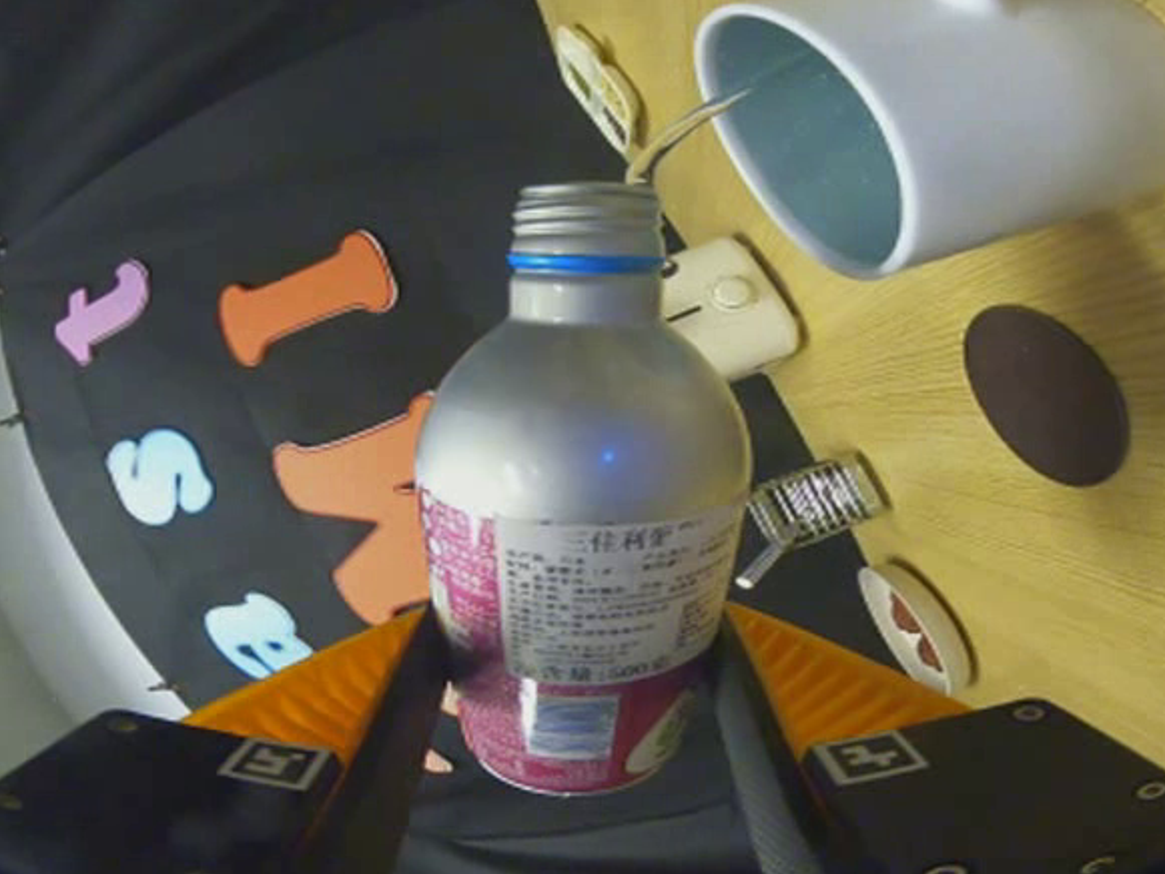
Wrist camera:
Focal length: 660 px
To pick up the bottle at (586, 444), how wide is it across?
approx. 5.7 cm
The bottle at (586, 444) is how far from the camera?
approx. 9.7 cm
